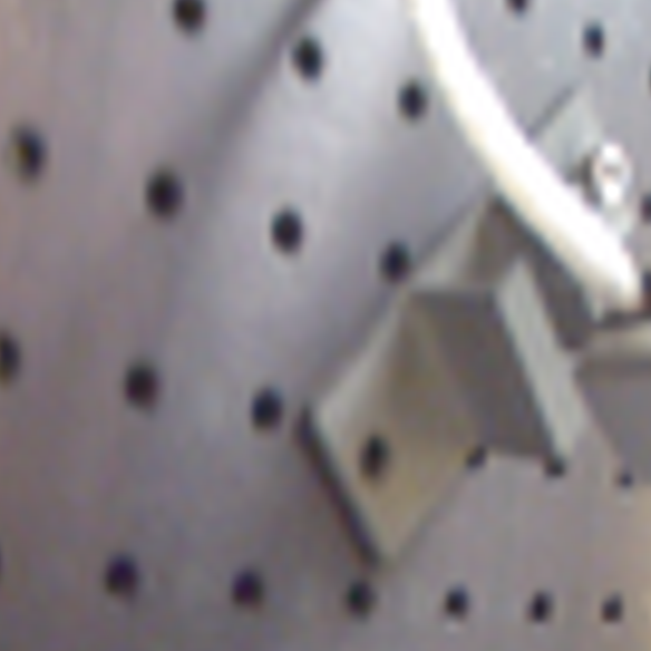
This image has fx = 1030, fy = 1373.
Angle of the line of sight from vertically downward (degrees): 32 deg
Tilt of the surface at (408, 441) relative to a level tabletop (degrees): 0 deg
